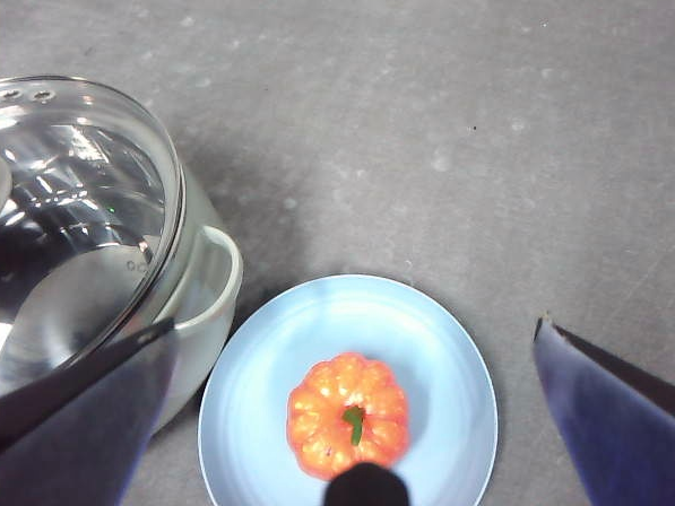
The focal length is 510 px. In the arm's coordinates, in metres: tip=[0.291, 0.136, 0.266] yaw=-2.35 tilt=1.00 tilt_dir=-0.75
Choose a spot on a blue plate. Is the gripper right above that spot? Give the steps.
Blue plate: pixel (440, 359)
Going straight down, the gripper lands at: (368, 484)
Offset right in the picture ≈ 0.053 m
Offset up in the picture ≈ 0.085 m
Picture right, in the arm's axes = (cos(yaw), sin(yaw)) = (cos(-2.35), sin(-2.35)) = (-0.703, -0.711)
Picture up, in the arm's axes = (-sin(yaw), cos(yaw)) = (0.711, -0.703)
Move = offset right × picture right + offset up × picture up = 0.053 × (-0.703, -0.711) + 0.085 × (0.711, -0.703) = (0.023, -0.097) m
Goal = tip + move = (0.291, 0.136) + (0.023, -0.097) = (0.314, 0.039) m
Distance to move = √(0.023² + (-0.097)²) = 0.100 m
Lined up (within 0.02 m)? 0.100 ≥ 0.02, so no
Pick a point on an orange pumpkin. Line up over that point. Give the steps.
Orange pumpkin: pixel (347, 413)
Going straight down, the gripper lands at: (368, 484)
Offset right in the picture ≈ -0.011 m
Offset up in the picture ≈ 0.033 m
Picture right, in the arm's axes = (cos(yaw), sin(yaw)) = (cos(-2.35), sin(-2.35)) = (-0.703, -0.711)
Picture up, in the arm's axes = (-sin(yaw), cos(yaw)) = (0.711, -0.703)
Move = offset right × picture right + offset up × picture up = -0.011 × (-0.703, -0.711) + 0.033 × (0.711, -0.703) = (0.031, -0.015) m
Goal = tip + move = (0.291, 0.136) + (0.031, -0.015) = (0.322, 0.121) m
Distance to move = √(0.031² + (-0.015)²) = 0.034 m
Lined up before moving (within 0.02 m)? 0.034 ≥ 0.02, so no
